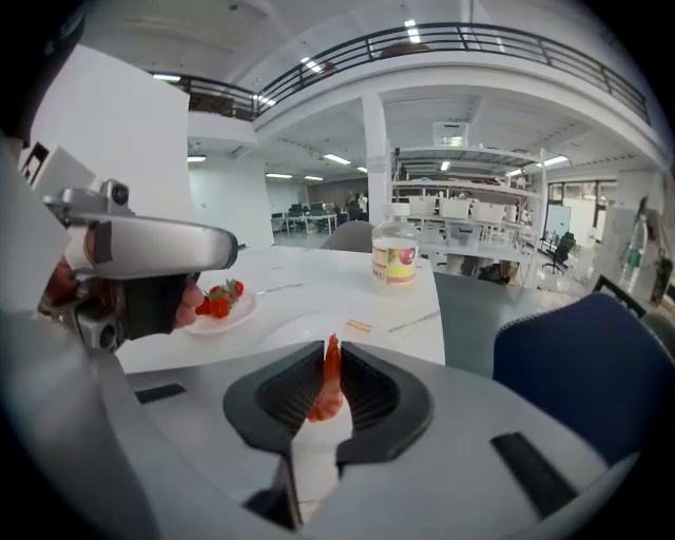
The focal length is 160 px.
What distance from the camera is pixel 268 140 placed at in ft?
9.013

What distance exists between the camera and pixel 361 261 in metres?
0.417

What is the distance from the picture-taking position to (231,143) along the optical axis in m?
2.306

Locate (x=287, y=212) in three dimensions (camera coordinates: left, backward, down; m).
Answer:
(1.846, -5.855, -2.118)

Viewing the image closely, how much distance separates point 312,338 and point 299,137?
13.993 ft

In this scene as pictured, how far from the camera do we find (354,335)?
18.7 centimetres

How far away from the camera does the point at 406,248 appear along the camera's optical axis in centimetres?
21.3

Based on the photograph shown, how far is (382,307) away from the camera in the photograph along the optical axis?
0.233 m

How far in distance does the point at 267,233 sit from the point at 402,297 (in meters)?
5.151

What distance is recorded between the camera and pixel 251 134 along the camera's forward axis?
2.379 metres

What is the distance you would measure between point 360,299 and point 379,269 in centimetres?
5.9

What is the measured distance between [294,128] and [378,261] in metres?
3.714

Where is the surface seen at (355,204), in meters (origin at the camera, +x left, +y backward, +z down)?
(-0.716, -5.239, -2.172)

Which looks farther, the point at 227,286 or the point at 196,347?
the point at 227,286

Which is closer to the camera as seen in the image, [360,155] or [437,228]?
[437,228]

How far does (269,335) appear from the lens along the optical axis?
179mm

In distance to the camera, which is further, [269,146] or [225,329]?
[269,146]

